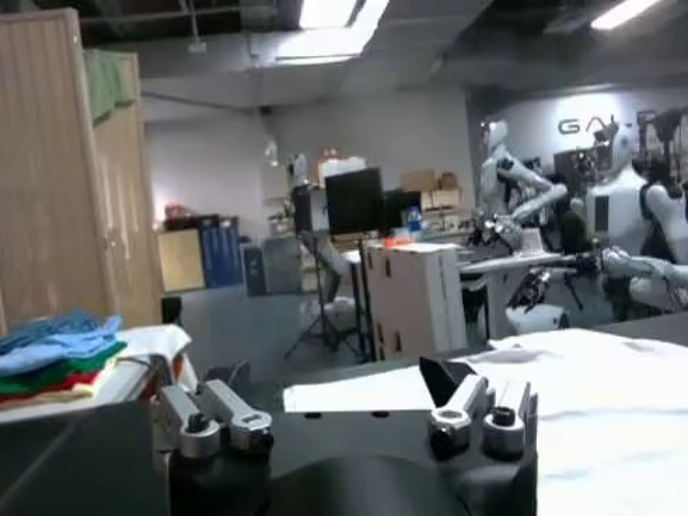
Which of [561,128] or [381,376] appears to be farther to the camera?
[561,128]

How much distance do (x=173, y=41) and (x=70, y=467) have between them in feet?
18.145

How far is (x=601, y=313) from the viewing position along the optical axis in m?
2.781

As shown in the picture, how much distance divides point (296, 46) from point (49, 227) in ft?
13.834

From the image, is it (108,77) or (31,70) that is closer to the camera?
(31,70)

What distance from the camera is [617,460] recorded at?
0.358m

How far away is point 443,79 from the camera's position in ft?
18.402

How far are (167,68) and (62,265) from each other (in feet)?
13.541

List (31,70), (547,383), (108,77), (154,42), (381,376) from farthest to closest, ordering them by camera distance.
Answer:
(154,42)
(108,77)
(31,70)
(381,376)
(547,383)

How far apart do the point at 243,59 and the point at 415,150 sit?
2283 millimetres

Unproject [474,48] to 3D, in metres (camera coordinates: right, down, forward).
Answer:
(1.548, -2.498, 5.560)

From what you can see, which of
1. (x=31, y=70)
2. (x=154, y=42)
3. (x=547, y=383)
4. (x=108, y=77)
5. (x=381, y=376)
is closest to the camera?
(x=547, y=383)

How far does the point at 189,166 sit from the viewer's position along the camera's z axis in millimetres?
5554

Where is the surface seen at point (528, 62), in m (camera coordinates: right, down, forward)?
(2.163, -2.291, 5.493)

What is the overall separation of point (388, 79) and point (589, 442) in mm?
5678

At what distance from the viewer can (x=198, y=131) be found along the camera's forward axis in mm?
5538

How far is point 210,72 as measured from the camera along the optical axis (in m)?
5.156

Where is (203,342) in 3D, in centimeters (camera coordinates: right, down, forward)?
(-104.4, 62.9, 336.3)

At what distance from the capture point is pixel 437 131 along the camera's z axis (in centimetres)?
566.4

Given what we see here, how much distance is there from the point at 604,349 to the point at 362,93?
17.881 feet

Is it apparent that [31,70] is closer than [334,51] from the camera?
Yes

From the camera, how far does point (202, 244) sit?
5.304m

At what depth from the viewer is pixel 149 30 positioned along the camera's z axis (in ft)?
15.389
